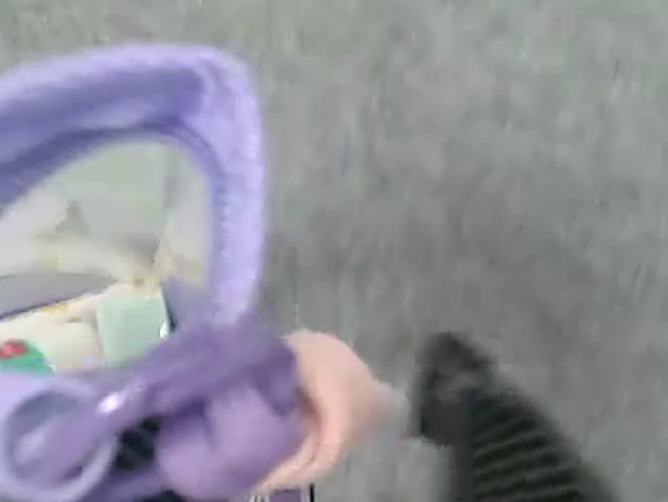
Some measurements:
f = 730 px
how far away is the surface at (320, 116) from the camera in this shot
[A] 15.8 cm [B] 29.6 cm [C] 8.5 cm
[B]
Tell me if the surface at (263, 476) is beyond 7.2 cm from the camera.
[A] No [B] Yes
[B]
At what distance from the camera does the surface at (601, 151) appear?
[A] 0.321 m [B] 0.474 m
[A]
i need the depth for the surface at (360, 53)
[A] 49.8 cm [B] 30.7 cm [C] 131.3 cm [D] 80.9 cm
[B]
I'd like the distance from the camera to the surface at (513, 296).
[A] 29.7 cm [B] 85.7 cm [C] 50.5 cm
[A]
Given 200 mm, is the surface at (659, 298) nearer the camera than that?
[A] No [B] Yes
[A]
